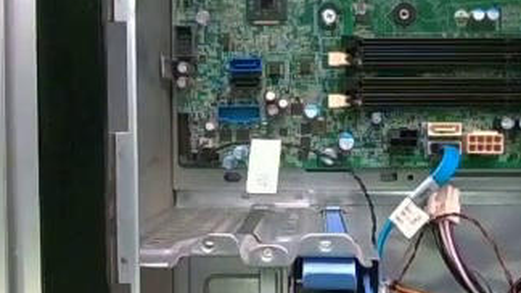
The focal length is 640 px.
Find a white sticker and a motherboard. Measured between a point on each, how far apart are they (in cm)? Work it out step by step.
White sticker: at (262, 165), depth: about 27.5 cm
Motherboard: at (370, 21), depth: about 33.1 cm
Difference in the image plane: about 9.0 cm
Depth difference = 33.1 - 27.5 = 5.6 cm
Distance = sqrt(difference in the image plane^2 + depth difference^2) = sqrt(9.0^2 + 5.6^2) = 10.6 cm
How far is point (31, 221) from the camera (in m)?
0.357
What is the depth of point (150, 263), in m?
0.197
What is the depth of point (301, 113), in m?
0.332
